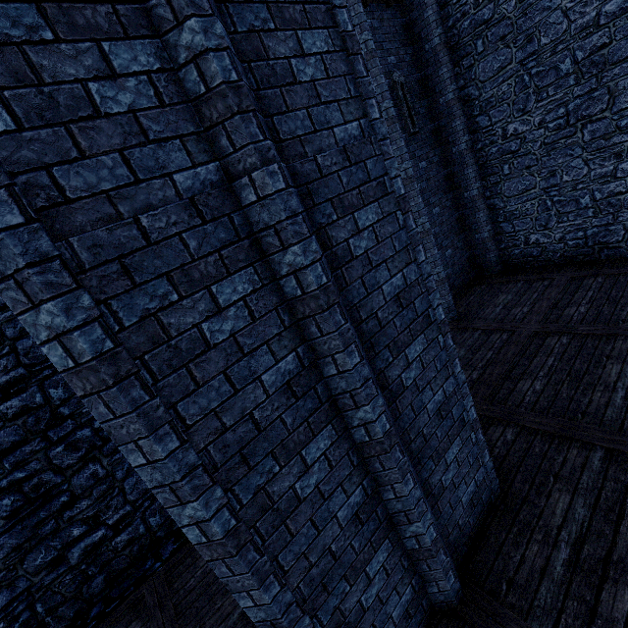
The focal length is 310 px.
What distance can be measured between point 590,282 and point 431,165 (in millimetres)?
5636

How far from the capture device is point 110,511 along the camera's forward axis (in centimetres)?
570

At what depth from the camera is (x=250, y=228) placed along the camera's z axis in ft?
7.52

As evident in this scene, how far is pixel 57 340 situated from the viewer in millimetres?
1718

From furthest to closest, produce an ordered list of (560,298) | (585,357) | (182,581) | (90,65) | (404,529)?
(560,298)
(585,357)
(182,581)
(404,529)
(90,65)

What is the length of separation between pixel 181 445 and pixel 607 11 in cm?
1161

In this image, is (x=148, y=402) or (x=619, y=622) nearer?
(x=148, y=402)

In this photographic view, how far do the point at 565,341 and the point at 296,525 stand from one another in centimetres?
703

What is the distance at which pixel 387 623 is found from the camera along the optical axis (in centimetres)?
317

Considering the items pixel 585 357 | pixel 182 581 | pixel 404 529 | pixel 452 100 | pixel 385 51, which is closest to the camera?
pixel 404 529

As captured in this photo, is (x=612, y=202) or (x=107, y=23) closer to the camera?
(x=107, y=23)

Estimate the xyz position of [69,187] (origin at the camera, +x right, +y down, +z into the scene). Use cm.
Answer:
(-132, -68, 170)

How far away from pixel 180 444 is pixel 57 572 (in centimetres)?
587

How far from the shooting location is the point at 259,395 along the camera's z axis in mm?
2342

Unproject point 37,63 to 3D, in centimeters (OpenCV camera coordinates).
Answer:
(-142, -129, 162)

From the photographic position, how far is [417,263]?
11.2 ft

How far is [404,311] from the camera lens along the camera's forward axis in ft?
10.8

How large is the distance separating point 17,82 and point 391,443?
11.5 feet

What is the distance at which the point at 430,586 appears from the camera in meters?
3.50

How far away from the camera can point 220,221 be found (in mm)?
2162

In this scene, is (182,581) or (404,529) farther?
(182,581)

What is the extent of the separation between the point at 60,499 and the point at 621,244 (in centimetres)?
1420

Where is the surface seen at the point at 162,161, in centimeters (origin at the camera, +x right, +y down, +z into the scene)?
(-95, -95, 196)
